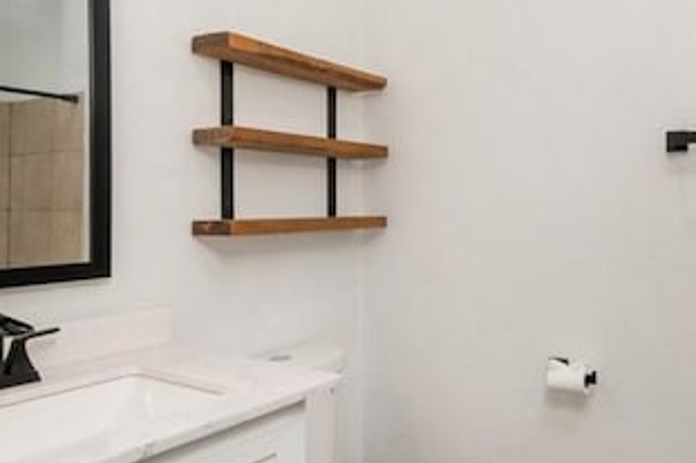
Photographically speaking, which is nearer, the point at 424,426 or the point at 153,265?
the point at 153,265

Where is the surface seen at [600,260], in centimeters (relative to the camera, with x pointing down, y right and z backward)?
(8, 70, -168)

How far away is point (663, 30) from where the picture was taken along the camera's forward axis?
1536mm

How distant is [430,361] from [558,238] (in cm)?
59

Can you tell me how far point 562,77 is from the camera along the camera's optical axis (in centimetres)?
173

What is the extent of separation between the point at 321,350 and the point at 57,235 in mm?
756

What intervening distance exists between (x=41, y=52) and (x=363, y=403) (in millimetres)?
1380

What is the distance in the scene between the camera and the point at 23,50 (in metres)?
1.47

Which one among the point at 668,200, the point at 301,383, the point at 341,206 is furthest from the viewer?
the point at 341,206

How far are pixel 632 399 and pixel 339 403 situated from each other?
3.02ft

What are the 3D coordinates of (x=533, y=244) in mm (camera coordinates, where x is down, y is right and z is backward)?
(40, 544, -1807)

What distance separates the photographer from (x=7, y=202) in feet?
4.77

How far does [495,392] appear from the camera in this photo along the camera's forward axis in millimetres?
1911

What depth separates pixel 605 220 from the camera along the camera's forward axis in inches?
65.4

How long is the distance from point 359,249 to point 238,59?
0.75 meters

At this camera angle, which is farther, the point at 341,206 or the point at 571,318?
the point at 341,206

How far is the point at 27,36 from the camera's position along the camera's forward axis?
4.82 feet

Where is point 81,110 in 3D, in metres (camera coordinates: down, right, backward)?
(-0.26, -0.54, -1.53)

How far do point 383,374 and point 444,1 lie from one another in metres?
1.23

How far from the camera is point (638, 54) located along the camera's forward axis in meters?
1.58

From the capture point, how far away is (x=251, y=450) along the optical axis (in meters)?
1.21

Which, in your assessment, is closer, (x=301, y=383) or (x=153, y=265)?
(x=301, y=383)

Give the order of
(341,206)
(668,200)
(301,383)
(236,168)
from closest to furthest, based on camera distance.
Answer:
(301,383), (668,200), (236,168), (341,206)
